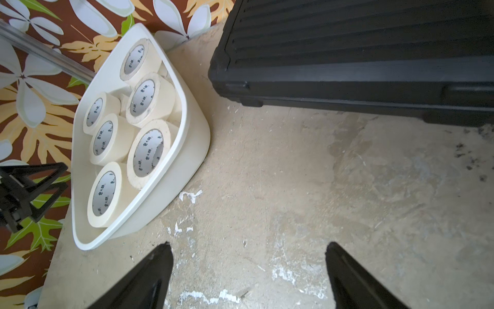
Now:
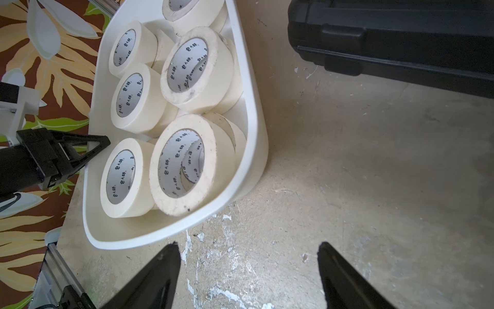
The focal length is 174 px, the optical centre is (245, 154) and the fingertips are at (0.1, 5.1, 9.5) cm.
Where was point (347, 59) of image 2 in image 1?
[249, 98]
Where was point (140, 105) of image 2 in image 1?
[112, 139]
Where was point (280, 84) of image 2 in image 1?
[219, 119]
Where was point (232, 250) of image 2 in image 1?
[195, 255]
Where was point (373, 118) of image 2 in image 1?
[275, 132]
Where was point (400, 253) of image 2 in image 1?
[299, 220]
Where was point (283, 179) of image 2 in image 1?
[226, 188]
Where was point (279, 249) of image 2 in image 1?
[227, 243]
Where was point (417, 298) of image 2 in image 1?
[312, 248]
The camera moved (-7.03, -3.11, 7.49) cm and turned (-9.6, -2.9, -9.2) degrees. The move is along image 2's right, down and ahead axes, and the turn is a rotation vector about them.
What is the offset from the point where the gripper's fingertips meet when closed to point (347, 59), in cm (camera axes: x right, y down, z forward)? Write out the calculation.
In image 1: (249, 98)
Lens distortion: small
Corrected for the turn = (249, 98) rotated by (9.6, 2.9, 9.2) degrees = (270, 66)
Parallax in x = 270 − 347 = -77 px
Pixels from centre = 270 − 245 = 25 px
Depth = (focal length × move right − pixels from centre × move ahead) / parallax = (174 × (-7.03) − 25 × 7.49) / (-77) = (-1223.22 − 187.25) / (-77) = -1410.47 / (-77) = 18.3 cm
Right of the camera ≈ 10.8 cm
Down from the camera ≈ -9.3 cm
From the fingertips = (right, down, depth) − fingertips = (10.8, -9.3, 18.3) − (0.1, 5.1, 9.5) = (10.7, -14.4, 8.8) cm
Would closing now pinch that exact spot? no
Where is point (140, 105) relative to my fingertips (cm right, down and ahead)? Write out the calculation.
In image 1: (112, 139)
Lens distortion: small, but non-square pixels can throw off triangulation
Estimated depth ≈ 26.5 cm
Right of the camera ≈ -16.2 cm
Down from the camera ≈ -6.9 cm
From the fingertips = (right, down, depth) − fingertips = (-16.2, -6.9, 26.5) − (0.1, 5.1, 9.5) = (-16.3, -12.0, 17.0) cm
Would closing now pinch that exact spot? no
